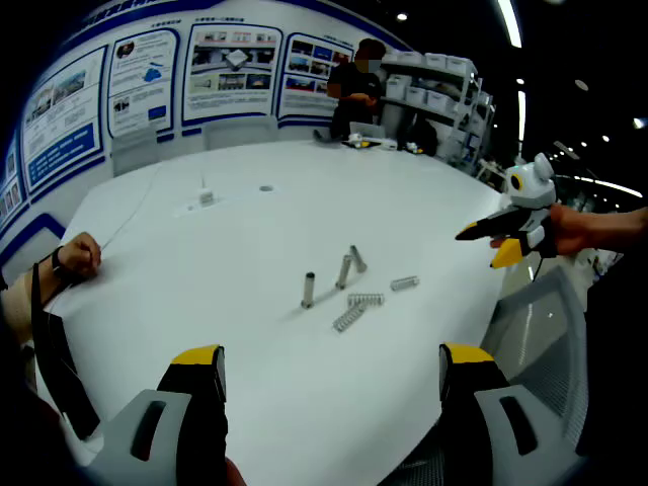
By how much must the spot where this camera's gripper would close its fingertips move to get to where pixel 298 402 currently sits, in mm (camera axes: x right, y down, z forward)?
(-35, 102, 64)

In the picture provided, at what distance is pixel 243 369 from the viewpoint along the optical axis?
0.197m

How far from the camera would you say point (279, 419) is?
6.29 inches

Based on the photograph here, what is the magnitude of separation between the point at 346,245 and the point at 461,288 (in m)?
0.241

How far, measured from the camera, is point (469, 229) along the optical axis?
0.297 meters

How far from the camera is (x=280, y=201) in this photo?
499 millimetres

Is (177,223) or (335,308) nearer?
(335,308)

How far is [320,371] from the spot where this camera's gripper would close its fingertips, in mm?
126

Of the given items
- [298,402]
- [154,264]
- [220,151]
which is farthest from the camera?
[220,151]

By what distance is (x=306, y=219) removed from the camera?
0.454m

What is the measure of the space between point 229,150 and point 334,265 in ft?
2.761

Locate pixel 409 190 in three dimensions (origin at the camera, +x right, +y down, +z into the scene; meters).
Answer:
(0.293, -0.206, 0.720)

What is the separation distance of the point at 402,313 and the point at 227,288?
0.258 metres

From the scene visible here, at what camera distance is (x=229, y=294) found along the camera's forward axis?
0.274 metres

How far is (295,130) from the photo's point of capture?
2.208 metres

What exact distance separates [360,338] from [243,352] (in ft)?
0.475

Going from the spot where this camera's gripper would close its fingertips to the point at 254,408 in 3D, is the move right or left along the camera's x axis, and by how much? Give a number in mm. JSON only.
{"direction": "left", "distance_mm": 79}

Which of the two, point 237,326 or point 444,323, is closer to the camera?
point 237,326

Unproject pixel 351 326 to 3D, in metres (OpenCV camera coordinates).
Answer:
(0.030, 0.103, 0.266)

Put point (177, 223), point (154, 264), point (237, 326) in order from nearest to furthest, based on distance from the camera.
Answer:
point (237, 326) < point (154, 264) < point (177, 223)

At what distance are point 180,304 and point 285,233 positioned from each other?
229 mm

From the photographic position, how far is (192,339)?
0.680ft

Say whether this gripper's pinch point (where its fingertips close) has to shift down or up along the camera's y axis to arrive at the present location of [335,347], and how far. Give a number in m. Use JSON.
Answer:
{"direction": "down", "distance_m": 0.062}

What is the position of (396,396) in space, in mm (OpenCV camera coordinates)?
(77, 170, 193)

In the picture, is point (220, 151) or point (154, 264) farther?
point (220, 151)

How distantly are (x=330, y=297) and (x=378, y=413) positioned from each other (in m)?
0.172

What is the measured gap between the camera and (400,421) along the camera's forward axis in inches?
6.59
